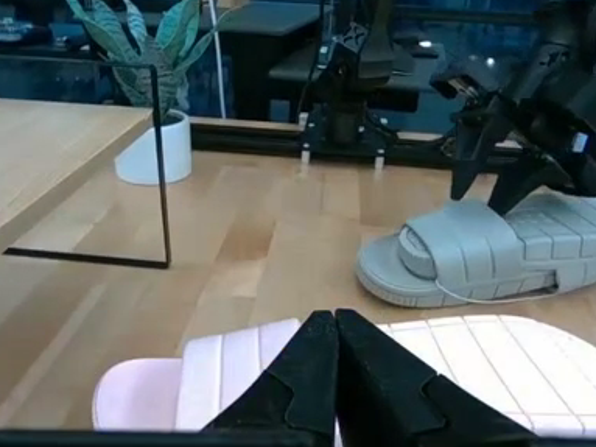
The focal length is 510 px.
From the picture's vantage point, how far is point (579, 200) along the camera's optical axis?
0.52 m

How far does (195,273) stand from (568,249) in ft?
1.08

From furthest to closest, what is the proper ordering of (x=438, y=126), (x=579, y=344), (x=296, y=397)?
(x=438, y=126)
(x=579, y=344)
(x=296, y=397)

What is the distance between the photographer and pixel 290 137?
793 millimetres

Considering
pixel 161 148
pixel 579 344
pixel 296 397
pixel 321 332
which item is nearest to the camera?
pixel 296 397

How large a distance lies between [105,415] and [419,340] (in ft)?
0.60

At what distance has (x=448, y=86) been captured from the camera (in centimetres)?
45.6

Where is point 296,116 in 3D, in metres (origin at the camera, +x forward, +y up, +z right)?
(1.031, 0.216, -0.004)

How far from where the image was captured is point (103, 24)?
0.60 metres

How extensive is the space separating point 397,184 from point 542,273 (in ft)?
0.91

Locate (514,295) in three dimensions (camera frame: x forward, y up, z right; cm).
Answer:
(46.0, -6.6, 19.7)

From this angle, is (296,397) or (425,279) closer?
(296,397)

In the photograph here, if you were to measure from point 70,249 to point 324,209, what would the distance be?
11.07 inches

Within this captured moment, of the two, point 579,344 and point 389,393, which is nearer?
point 389,393

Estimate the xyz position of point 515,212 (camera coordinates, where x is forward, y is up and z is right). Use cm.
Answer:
(48.2, 1.0, 20.6)

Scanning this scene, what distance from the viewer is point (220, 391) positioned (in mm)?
259

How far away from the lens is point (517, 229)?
447 millimetres

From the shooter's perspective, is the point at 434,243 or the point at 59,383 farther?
the point at 434,243

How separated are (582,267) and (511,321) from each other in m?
0.17

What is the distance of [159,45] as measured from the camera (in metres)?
0.58

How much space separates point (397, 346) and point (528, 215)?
44.0cm

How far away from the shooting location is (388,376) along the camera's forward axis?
0.238ft

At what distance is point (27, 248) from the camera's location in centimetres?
47.9
